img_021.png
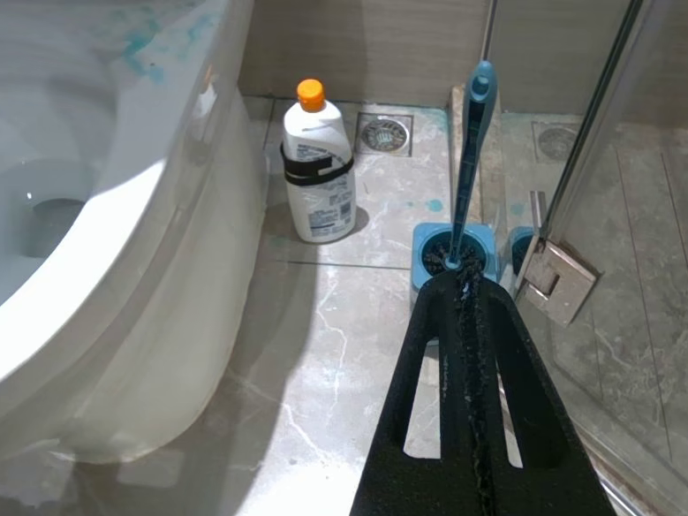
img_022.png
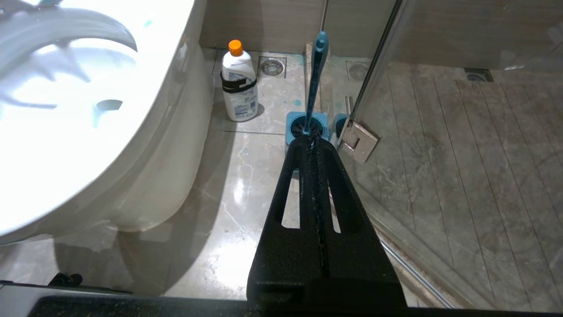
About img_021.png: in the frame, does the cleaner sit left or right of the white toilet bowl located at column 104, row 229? Right.
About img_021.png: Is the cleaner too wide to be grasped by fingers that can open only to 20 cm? No.
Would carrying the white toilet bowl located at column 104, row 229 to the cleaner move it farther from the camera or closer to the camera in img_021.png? Farther.
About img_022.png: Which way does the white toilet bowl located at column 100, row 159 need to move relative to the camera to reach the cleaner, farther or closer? Farther.
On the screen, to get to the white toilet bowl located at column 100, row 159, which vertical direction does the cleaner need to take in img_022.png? Down.
